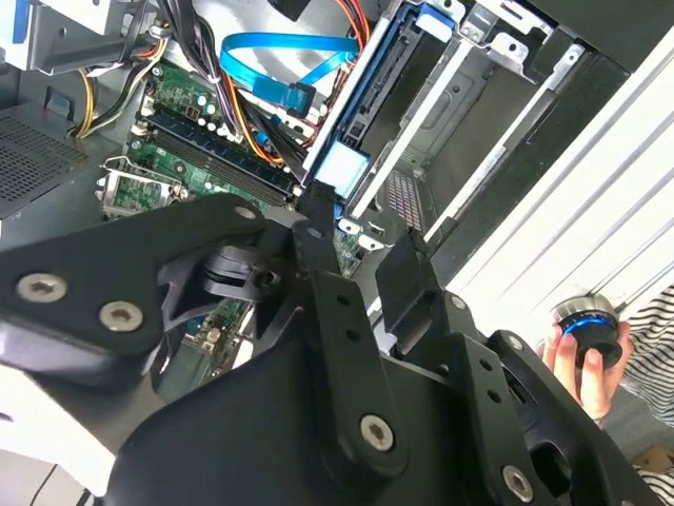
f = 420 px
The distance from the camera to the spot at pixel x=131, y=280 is 7.2 cm.
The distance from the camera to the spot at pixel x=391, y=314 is 13.1 cm.
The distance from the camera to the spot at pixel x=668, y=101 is 34.0 cm.
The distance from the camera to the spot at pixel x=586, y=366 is 41.2 cm.
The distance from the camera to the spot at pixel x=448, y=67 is 20.0 cm.
